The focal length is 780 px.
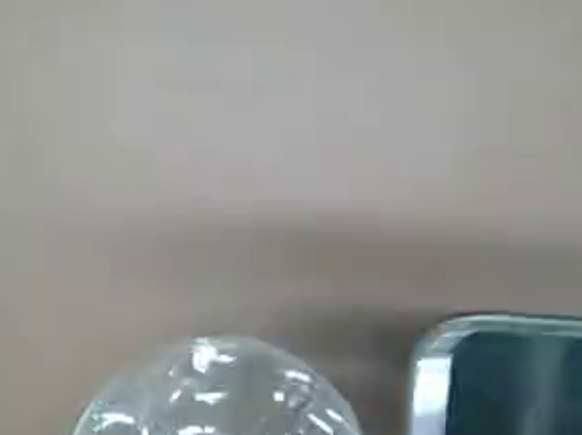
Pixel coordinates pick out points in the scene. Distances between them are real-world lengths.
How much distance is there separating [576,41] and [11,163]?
11.06 inches

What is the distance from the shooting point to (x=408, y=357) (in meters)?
0.391

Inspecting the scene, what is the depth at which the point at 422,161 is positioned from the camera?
0.386 meters

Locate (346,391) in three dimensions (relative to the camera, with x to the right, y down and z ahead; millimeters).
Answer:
(28, 90, 394)

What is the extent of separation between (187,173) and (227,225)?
33 millimetres

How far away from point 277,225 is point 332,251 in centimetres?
3.0

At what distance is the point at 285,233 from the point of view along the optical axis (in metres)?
0.390

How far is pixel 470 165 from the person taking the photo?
0.385m

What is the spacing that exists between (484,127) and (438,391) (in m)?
0.133

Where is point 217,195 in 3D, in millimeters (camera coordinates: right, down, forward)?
(-37, -10, 390)

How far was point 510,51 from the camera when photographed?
38.2cm

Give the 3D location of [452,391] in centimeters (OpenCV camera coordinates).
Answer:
(8.2, 8.9, 39.1)

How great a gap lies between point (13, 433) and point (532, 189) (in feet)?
0.972

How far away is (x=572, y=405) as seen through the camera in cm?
38.9

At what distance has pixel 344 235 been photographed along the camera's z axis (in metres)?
0.389

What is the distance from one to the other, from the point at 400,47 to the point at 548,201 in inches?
4.07

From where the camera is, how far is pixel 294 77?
0.386 meters

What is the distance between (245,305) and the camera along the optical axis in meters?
0.393
